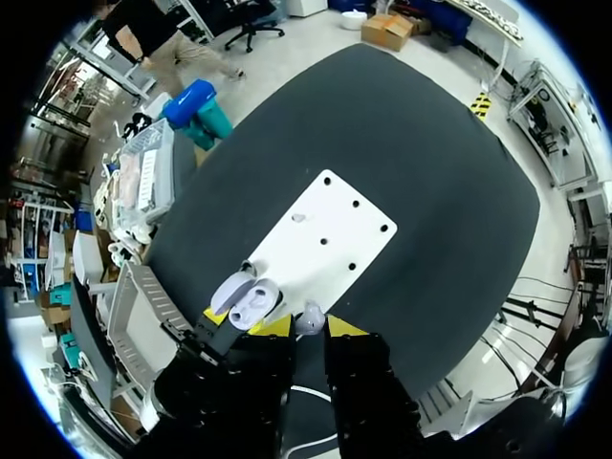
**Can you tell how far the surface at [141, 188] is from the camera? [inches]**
21

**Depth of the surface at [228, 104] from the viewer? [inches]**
50

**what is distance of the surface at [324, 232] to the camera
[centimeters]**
32

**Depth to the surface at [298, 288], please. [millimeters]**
326

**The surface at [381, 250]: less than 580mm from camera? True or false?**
True

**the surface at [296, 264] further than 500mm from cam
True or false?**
False

